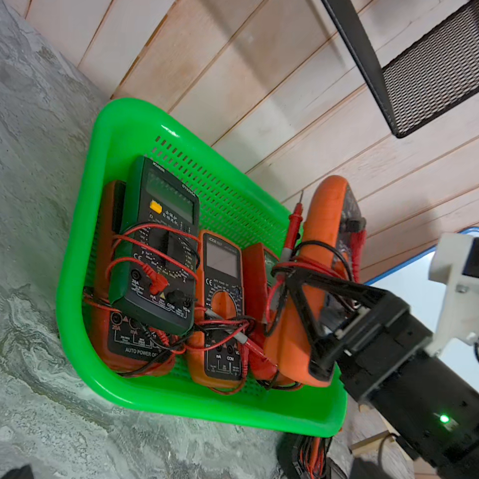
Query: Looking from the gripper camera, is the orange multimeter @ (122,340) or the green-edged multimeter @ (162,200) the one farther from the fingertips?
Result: the green-edged multimeter
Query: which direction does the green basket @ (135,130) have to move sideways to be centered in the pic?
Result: right
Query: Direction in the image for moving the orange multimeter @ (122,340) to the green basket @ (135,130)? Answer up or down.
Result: up
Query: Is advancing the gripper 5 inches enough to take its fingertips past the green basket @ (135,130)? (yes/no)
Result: no
